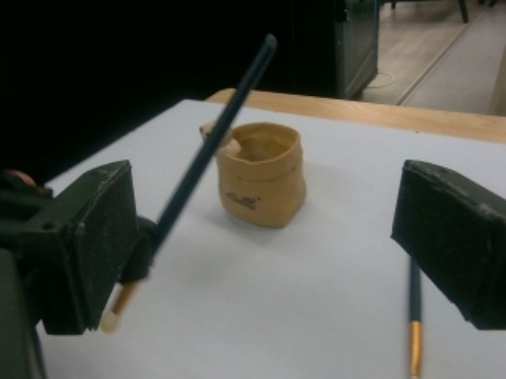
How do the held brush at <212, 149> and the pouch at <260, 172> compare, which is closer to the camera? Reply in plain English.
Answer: Between the pouch at <260, 172> and the held brush at <212, 149>, the nearer to the camera turns out to be the held brush.
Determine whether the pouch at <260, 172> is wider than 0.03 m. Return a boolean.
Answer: True
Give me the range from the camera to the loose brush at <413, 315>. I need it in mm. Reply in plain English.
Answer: The loose brush at <413, 315> has a depth from the camera of 226 mm.
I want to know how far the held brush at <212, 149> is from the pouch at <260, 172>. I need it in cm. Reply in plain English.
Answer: The real-world distance between the held brush at <212, 149> and the pouch at <260, 172> is approximately 14.1 cm.
